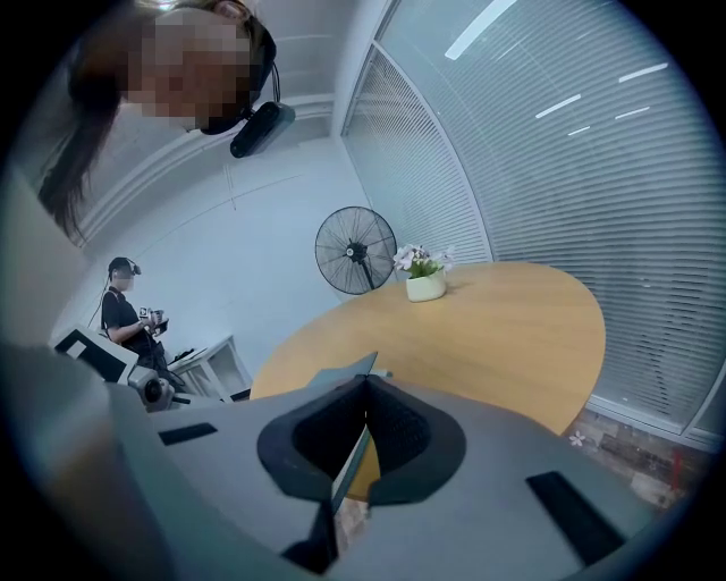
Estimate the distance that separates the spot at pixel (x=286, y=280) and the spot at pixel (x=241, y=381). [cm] Approximately 132.6 cm.
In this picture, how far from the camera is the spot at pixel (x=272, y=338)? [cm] Roughly 171.6 cm.
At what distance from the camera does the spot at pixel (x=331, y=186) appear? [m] Around 1.787 m.
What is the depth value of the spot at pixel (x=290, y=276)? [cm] It's about 173.7 cm away.
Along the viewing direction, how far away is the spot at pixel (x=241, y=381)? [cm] 160.3 cm.
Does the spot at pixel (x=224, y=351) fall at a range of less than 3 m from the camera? yes
